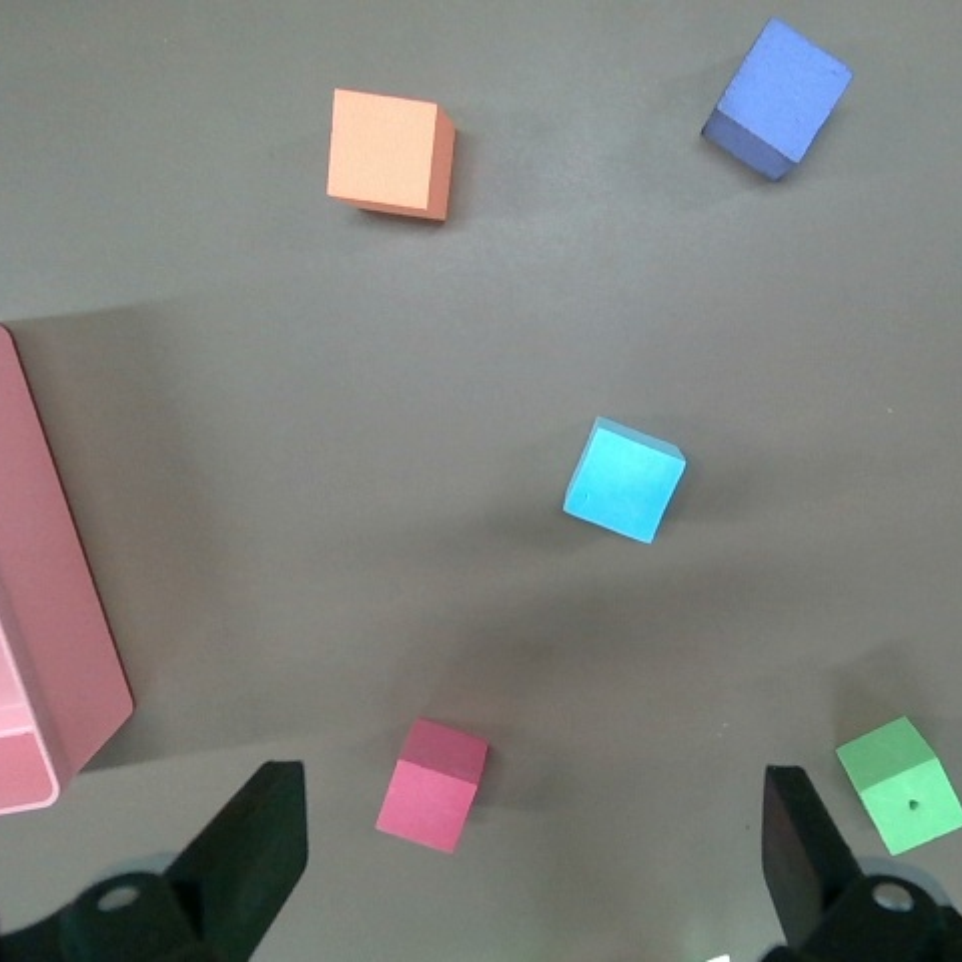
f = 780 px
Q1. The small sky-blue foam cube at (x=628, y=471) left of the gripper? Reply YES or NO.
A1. NO

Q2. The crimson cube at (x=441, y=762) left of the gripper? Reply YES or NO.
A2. YES

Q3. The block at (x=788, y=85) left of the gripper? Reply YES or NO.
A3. NO

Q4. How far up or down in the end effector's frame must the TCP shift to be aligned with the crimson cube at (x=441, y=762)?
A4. Shift 16.8 cm down.

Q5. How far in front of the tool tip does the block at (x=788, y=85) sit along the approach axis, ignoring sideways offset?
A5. 30.6 cm from the fingertips.

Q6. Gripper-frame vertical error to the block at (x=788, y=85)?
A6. It's 27.0 cm up.

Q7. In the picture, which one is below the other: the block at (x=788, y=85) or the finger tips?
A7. In the picture, the finger tips are below the block at (x=788, y=85).

